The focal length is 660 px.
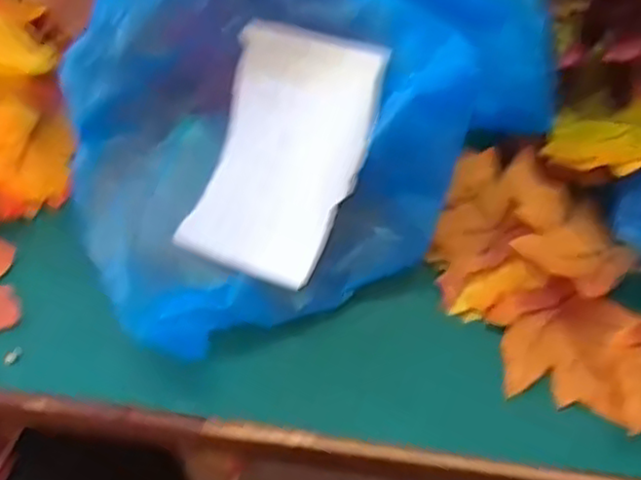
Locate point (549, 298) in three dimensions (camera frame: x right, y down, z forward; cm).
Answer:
(13.1, 3.4, 39.6)

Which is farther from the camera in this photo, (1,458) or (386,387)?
(1,458)

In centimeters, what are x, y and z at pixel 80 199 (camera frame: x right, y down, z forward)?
(-15.7, -2.7, 42.2)

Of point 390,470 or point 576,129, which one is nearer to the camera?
point 390,470

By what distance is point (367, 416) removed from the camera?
41.2 cm

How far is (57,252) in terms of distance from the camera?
0.409 metres

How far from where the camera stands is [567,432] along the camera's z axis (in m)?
0.389

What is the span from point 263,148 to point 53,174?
0.526ft

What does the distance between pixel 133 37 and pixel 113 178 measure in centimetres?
8.8

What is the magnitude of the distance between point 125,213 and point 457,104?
206 millimetres

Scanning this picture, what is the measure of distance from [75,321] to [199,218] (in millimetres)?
97

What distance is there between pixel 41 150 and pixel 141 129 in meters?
0.089

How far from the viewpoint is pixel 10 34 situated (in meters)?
0.476

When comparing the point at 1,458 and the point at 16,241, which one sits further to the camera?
the point at 1,458

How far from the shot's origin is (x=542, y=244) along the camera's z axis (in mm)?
383

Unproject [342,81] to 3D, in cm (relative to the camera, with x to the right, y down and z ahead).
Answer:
(1.2, -9.1, 38.6)

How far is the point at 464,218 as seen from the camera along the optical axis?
0.421 m

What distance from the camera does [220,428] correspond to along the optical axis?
0.362m

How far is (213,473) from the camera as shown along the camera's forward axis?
94.5 cm

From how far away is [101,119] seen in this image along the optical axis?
0.417 meters

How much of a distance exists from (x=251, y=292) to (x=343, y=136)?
10.4 centimetres
